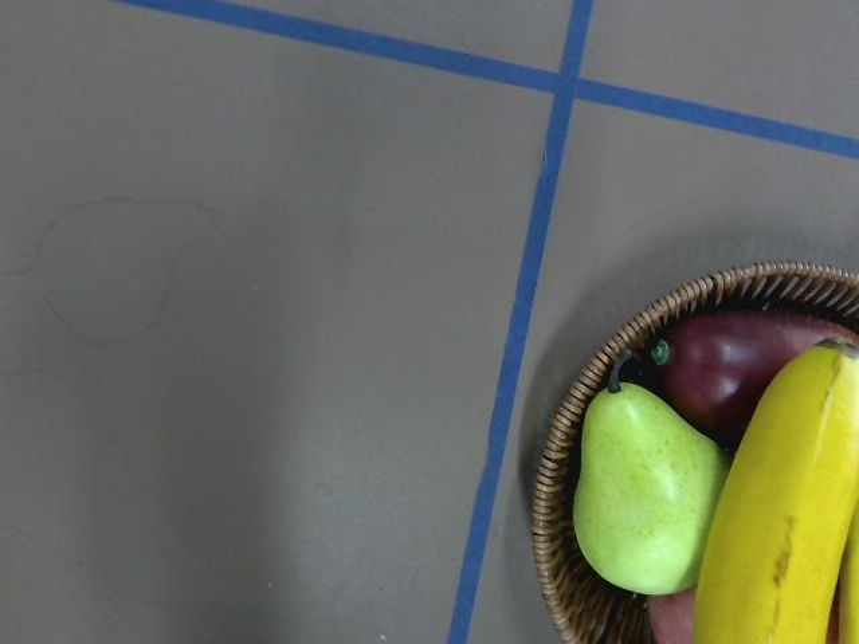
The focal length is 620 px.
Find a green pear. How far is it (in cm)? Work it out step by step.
Position in the image: (651, 476)
Endpoints: (615, 584), (667, 405)
Apparent size = sqrt((667 - 615)^2 + (584 - 405)^2) = 186 px
Actual size ≈ 7.9 cm
Depth = focal length * actual size / apparent size = 620 * 7.9 / 186 = 26.3 cm
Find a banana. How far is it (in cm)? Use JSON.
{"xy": [785, 506], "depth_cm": 22.3}
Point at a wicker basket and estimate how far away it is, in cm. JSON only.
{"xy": [592, 611], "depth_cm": 30.0}
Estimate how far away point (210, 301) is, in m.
0.29
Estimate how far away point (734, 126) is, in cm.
31.6
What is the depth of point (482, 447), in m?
0.32
